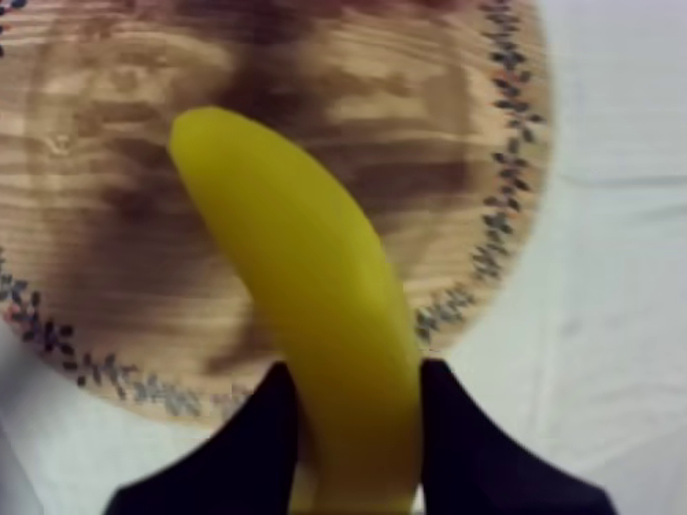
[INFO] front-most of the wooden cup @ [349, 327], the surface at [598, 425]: Not visible
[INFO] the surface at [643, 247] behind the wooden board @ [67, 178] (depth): 8.5 cm
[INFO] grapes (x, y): Not in view
